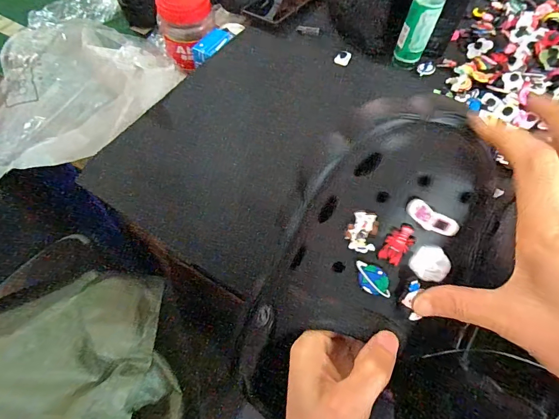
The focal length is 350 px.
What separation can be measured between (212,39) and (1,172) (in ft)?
1.253

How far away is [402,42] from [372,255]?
41.0 centimetres

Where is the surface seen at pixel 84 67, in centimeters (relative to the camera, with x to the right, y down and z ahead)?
(-31.9, -23.3, 56.2)

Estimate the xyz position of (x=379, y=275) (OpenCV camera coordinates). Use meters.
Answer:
(0.064, 0.043, 0.226)

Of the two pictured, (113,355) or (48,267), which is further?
(48,267)

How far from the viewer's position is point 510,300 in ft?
0.598

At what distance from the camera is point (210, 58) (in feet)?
1.783

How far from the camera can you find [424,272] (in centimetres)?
22.5

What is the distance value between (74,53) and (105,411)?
0.588 m

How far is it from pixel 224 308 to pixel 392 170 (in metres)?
0.552

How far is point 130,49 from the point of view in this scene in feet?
1.632

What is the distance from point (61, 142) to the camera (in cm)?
53.1

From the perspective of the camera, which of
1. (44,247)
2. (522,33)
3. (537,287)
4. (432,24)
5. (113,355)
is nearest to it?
(537,287)

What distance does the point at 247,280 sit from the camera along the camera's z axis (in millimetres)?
720

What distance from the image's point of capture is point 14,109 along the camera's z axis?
0.528m

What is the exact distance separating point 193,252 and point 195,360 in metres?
0.207

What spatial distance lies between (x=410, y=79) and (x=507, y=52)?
0.158m

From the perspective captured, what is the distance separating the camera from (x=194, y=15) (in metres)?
0.578

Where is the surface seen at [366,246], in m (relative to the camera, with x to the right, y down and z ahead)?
(0.056, 0.024, 0.228)

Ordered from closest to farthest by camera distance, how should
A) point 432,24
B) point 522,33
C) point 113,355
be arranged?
point 432,24 < point 522,33 < point 113,355

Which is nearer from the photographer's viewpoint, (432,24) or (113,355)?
(432,24)

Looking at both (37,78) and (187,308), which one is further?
(187,308)

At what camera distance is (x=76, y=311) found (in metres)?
0.603
